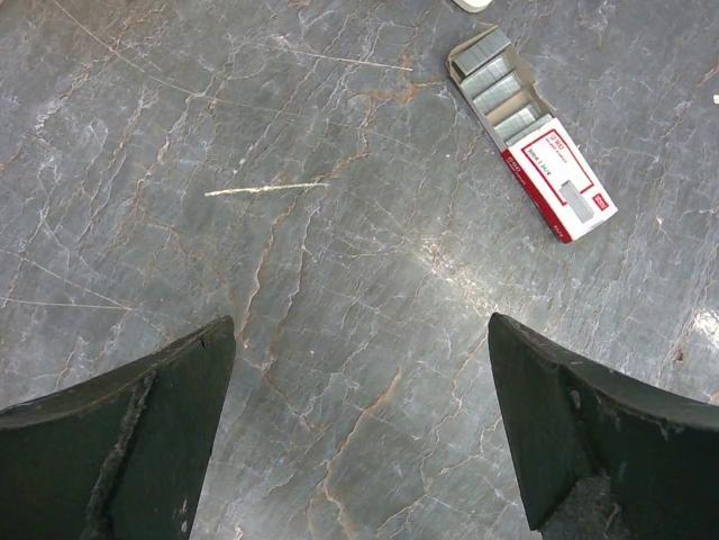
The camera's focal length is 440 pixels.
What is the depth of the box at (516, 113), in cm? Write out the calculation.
Actual size ≈ 13.5 cm
Opposite edges: (469, 41), (591, 228)
Size in the image = √((591 - 469)² + (228 - 41)²) = 223 px
Distance from the camera = focal length · actual size / size in the image = 440 · 13.5 / 223 = 26.6 cm
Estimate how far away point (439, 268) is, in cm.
26.4
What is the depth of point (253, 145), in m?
0.253
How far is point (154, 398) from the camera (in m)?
0.094
